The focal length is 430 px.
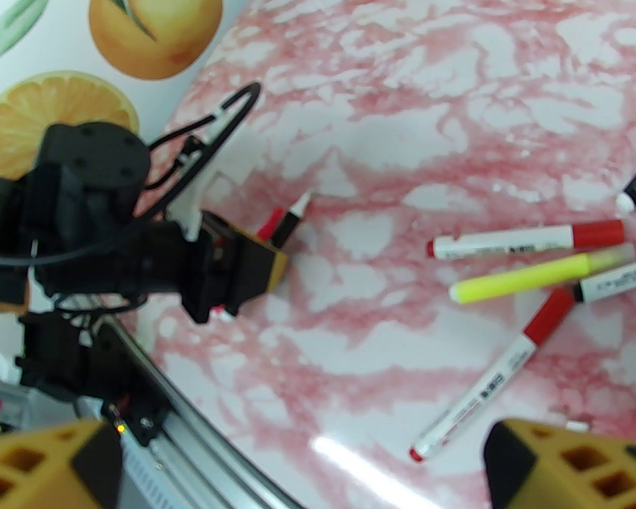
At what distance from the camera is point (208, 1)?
685 millimetres

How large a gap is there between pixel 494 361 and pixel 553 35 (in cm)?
28.9

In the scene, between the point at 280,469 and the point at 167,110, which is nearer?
the point at 280,469

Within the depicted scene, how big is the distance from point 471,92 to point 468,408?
25.7 centimetres

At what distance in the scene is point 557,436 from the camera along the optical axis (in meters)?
0.075

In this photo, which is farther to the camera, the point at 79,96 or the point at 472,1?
the point at 79,96

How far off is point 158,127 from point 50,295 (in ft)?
1.814

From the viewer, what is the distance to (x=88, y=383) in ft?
1.272

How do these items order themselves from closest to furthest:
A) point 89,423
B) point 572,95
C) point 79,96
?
point 89,423
point 572,95
point 79,96

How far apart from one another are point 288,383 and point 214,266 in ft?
0.388

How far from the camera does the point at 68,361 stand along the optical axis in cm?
36.0

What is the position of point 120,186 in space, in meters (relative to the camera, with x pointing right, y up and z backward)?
(-0.104, 0.035, -0.205)

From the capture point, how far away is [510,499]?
0.077 meters

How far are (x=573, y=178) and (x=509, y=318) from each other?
0.367 ft

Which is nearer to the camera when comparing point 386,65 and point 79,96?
point 386,65

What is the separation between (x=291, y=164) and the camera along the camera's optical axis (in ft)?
1.409

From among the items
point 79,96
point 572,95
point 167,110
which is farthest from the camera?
point 167,110

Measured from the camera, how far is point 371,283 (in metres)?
0.329

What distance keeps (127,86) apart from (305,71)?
14.40 inches

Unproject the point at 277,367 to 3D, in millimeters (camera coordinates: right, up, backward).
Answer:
(-34, -95, -350)

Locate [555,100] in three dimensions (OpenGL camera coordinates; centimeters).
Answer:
(19.3, 12.3, -28.4)

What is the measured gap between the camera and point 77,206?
0.197 metres

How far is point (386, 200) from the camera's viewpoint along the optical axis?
1.139 ft
